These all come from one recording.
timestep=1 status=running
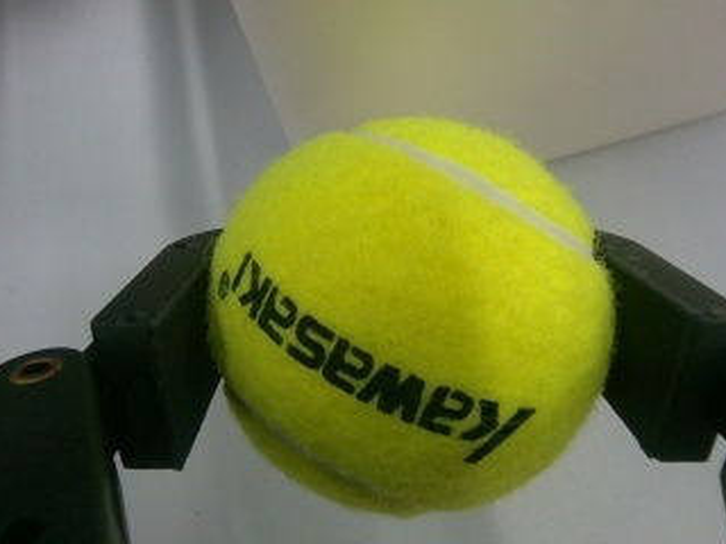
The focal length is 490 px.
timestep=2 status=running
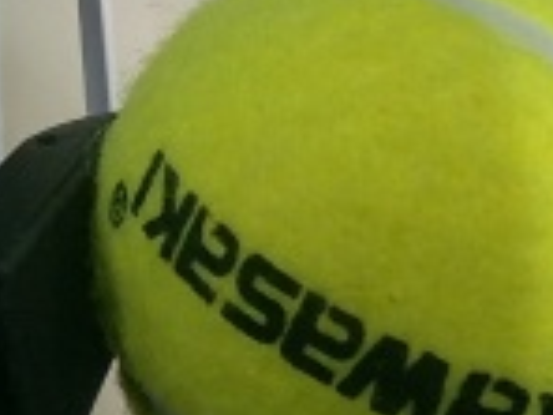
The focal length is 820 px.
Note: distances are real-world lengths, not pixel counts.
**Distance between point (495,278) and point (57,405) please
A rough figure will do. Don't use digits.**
Four centimetres

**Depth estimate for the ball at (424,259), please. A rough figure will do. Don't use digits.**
Six centimetres

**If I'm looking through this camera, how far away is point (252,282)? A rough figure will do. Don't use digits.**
Seven centimetres

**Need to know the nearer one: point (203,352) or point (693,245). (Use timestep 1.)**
Point (203,352)

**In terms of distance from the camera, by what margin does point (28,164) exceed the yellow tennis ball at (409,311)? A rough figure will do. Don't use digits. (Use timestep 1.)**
Fourteen centimetres

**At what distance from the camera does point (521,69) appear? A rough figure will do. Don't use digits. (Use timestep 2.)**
Seven centimetres

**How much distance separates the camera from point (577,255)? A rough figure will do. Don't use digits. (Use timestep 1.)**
Seven centimetres

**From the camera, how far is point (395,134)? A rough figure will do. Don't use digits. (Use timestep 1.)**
Seven centimetres

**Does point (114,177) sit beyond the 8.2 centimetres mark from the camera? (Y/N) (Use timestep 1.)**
Y

